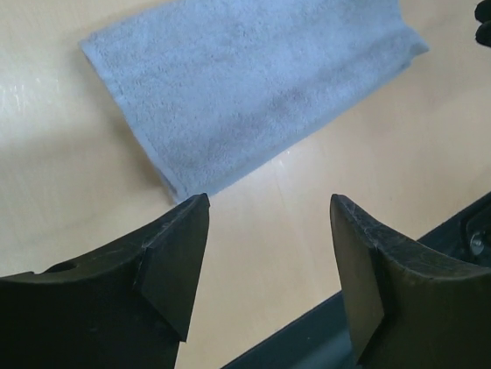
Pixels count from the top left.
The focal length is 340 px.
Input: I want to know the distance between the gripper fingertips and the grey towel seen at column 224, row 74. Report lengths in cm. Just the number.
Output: 13.9
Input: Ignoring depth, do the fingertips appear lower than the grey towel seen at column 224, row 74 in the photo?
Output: yes
